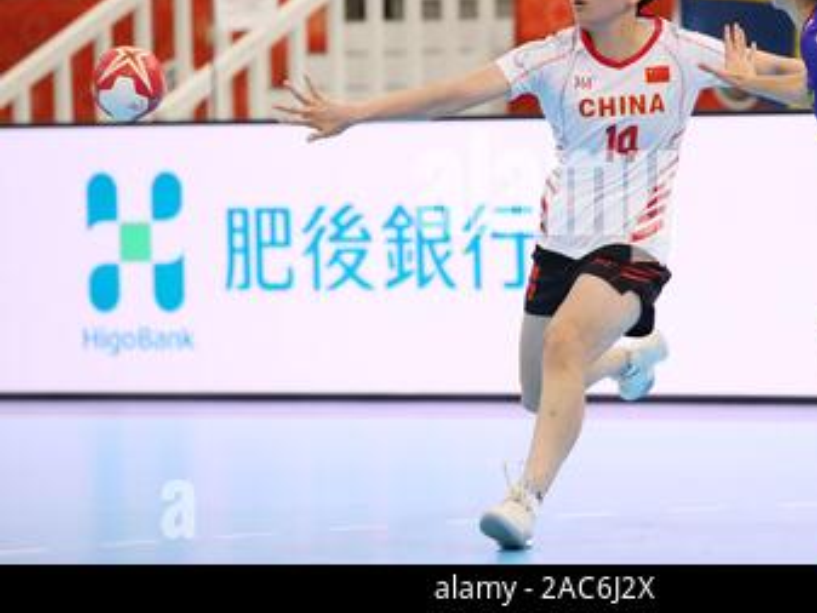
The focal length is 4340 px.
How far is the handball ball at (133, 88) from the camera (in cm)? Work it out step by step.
Edges: (128, 45), (128, 122)
Actual size: about 29.2 cm
Size in pixels = 122 - 45 = 77 px
Distance = focal length * actual size / size in pixels = 4340 * 29.2 / 77 = 1645.8 cm
